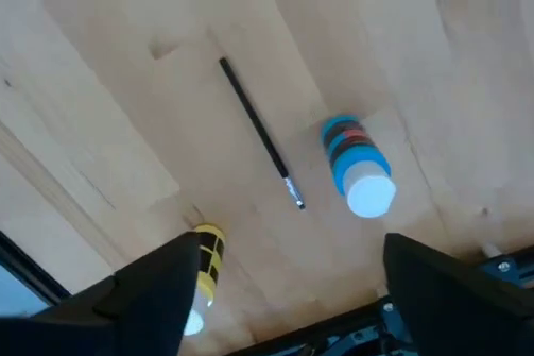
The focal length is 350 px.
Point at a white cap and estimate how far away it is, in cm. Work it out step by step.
Location: (368, 186)
Edges: (350, 168), (385, 212)
Size in the image = √((385 − 350)² + (212 − 168)²) = 56 px
True size ≈ 3.1 cm
Depth = focal length × true size / size in the image = 350 × 3.1 / 56 = 19.4 cm
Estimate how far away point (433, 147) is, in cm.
27.7
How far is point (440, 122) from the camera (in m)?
0.268
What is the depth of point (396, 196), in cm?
30.0
